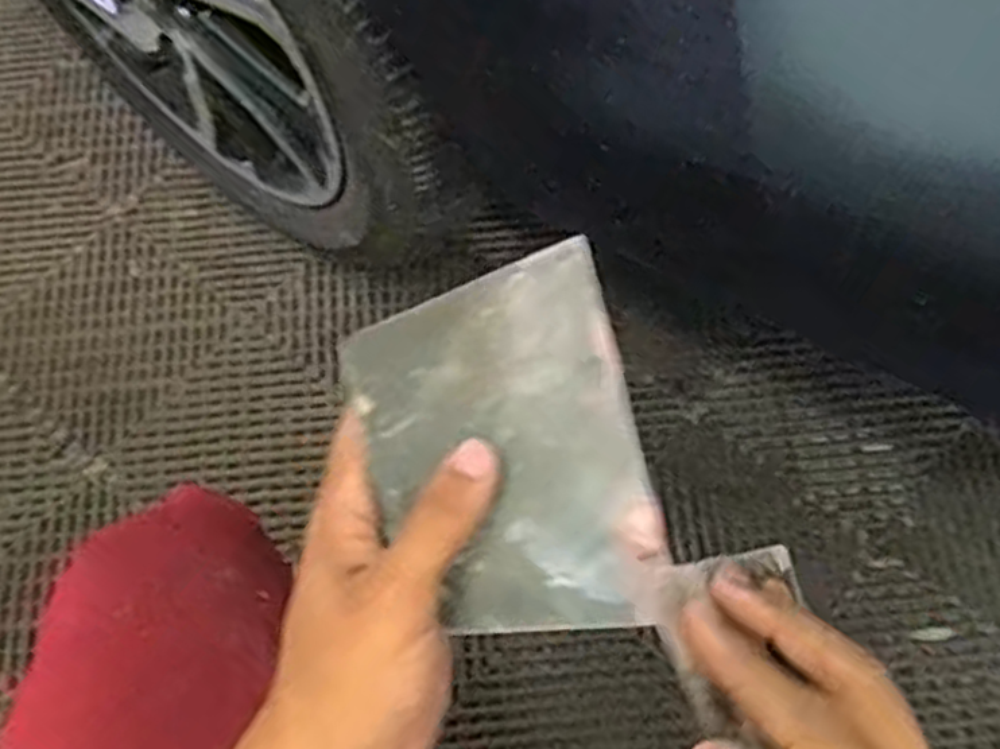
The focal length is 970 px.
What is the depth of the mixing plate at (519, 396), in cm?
36.4
